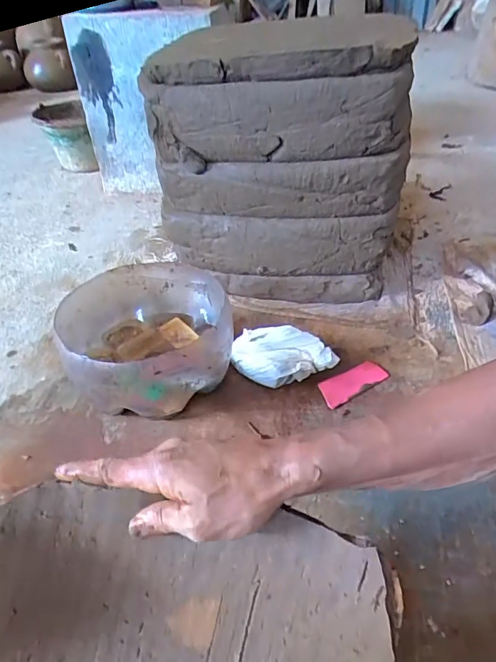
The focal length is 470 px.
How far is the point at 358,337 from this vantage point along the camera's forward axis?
2.569 ft

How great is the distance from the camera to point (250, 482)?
0.324 meters

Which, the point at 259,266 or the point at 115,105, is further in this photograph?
the point at 115,105

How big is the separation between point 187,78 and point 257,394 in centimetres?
44.6

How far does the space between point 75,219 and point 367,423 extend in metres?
1.071

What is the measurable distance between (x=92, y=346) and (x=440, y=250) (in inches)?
27.48

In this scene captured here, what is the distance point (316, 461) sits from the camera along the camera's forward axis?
33.0 centimetres

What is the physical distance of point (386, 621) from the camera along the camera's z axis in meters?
0.336

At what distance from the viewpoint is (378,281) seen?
32.59 inches

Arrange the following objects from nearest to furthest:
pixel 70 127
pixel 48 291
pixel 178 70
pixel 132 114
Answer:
1. pixel 178 70
2. pixel 48 291
3. pixel 132 114
4. pixel 70 127

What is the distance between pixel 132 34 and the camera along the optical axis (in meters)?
1.115

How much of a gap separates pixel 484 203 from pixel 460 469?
945 mm

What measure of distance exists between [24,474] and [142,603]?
0.316 meters

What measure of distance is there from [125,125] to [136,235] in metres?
0.352

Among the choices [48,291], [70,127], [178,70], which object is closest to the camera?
[178,70]

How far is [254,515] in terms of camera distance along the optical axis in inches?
12.77

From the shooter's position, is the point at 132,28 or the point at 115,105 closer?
the point at 132,28

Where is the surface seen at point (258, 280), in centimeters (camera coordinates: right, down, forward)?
(1.9, -8.9, 83.9)

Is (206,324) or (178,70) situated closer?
(178,70)

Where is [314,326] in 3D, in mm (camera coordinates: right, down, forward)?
(113, -8, 807)

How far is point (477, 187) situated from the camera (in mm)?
1184

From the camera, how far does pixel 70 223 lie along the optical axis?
1199 mm

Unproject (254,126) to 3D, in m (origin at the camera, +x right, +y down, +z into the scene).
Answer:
(0.009, -0.278, 0.645)
